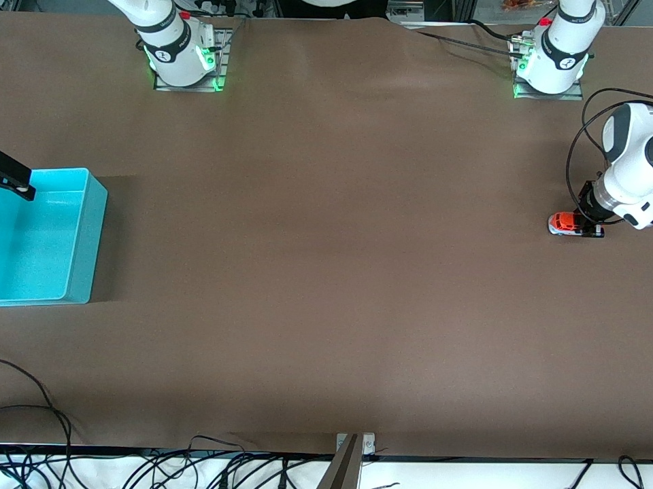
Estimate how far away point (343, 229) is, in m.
1.12
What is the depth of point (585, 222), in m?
1.01
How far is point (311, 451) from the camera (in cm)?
95.3
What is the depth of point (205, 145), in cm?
119.4
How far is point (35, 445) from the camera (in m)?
0.96
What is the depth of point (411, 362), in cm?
101.8
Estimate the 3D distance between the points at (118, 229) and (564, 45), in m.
1.21
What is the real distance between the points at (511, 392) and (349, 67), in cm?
95.3
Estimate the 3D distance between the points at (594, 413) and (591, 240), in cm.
41.0
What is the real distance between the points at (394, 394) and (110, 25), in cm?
132.6
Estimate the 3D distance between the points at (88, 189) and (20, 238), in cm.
22.5
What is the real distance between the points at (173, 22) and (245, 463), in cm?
105.4
